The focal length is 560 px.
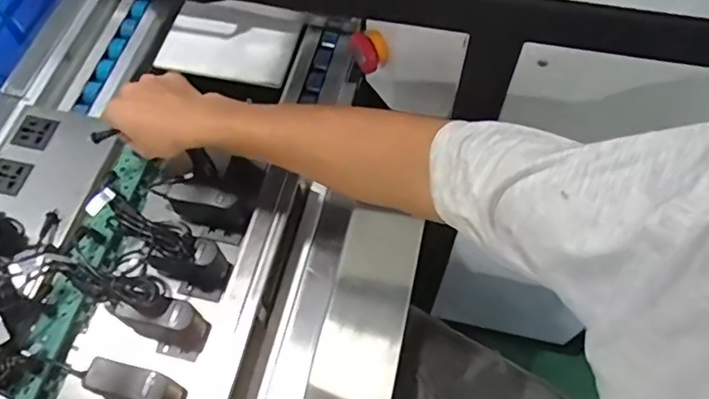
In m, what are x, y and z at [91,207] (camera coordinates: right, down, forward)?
(-0.243, 0.008, 0.511)

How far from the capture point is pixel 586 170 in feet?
1.04

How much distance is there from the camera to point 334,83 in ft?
2.25

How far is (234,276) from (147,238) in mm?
90

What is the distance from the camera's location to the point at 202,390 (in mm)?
483

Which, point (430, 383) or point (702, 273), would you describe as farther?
point (430, 383)

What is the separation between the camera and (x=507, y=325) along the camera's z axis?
101.6 cm

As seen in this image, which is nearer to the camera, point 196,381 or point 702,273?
point 702,273

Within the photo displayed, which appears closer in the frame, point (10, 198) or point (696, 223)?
point (696, 223)

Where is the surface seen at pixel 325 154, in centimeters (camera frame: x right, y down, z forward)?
(-2.3, -3.6, 43.9)

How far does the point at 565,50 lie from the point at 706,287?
0.21 meters

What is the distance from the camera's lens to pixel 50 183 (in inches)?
22.93

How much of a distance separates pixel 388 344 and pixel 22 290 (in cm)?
42.4

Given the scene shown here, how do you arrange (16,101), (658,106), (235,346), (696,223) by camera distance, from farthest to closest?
(16,101), (235,346), (658,106), (696,223)

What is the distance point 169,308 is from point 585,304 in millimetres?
328

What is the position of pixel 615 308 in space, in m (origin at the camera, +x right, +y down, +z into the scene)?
(0.151, 0.063, 0.330)

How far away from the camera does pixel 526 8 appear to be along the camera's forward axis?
39.7 cm

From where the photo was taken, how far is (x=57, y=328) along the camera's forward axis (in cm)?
51.1

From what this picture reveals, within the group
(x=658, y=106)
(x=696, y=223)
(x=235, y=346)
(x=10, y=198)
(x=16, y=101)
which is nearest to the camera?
(x=696, y=223)

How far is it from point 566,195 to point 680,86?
0.18m

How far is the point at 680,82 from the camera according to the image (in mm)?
425

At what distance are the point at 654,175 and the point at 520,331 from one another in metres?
0.78

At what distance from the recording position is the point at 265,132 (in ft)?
1.48
